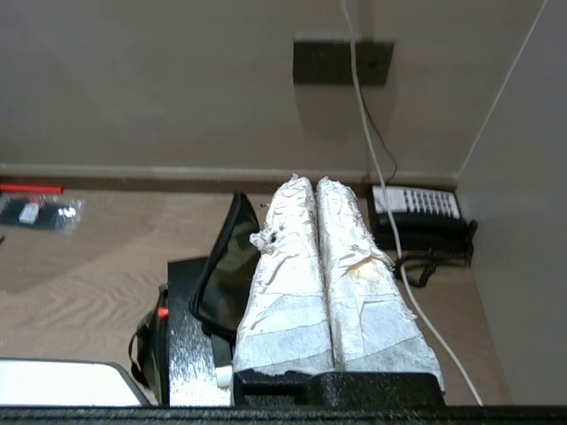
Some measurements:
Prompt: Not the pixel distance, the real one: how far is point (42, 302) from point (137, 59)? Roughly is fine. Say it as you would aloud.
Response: Five hundred thirty-eight millimetres

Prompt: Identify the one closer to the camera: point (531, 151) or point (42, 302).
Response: Point (531, 151)

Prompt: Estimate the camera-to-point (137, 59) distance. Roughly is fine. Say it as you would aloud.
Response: Seven hundred seven millimetres

